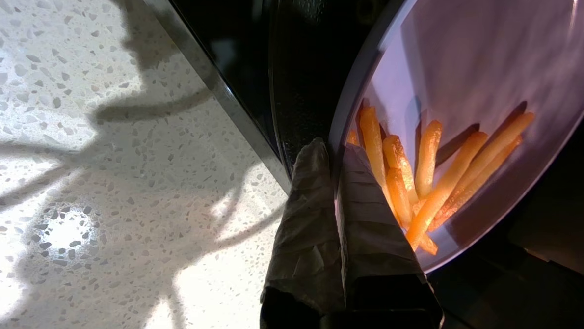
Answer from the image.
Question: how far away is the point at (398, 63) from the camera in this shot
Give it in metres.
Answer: Estimated at 0.135 m.

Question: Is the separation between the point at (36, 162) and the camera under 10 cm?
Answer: No

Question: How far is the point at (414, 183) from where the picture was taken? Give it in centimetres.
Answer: Estimated at 17.3 cm.

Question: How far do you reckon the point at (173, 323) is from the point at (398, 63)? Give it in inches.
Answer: Around 7.9 in.

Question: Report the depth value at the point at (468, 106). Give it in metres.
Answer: I'd estimate 0.173 m.

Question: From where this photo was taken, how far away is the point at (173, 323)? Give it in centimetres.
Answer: Roughly 20.2 cm.

